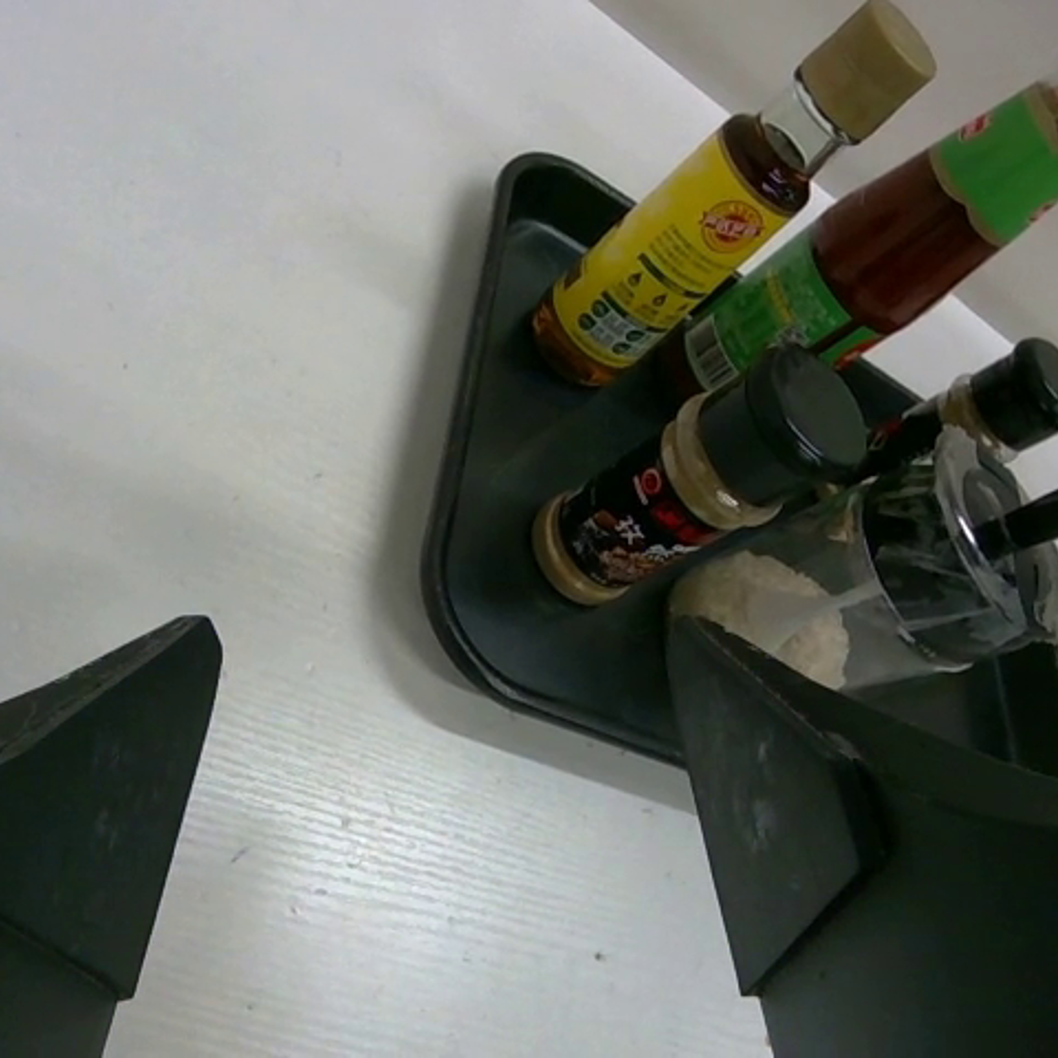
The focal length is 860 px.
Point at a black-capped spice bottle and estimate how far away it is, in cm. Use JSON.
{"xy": [739, 450], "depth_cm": 22.4}
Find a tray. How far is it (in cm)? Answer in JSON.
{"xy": [530, 435], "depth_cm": 31.6}
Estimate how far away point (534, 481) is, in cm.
30.8
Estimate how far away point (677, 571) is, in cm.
32.8
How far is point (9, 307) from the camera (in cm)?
23.1
